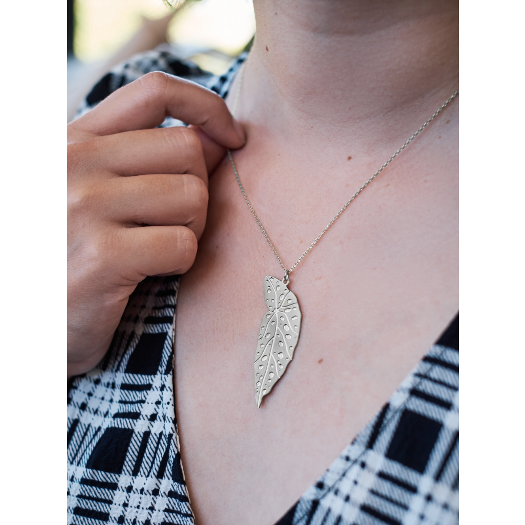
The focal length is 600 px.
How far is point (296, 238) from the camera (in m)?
0.239
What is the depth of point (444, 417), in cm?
18.8
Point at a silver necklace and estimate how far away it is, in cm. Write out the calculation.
Position in the image: (280, 293)
Opposite edges: (256, 400), (458, 91)
Size in pixels = √((458 − 256)² + (400 − 91)²) = 369 px
Real size ≈ 13.5 cm
Distance from the camera = focal length × real size ÷ size in pixels = 600 × 13.5 ÷ 369 = 22.0 cm
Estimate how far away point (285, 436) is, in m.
0.206
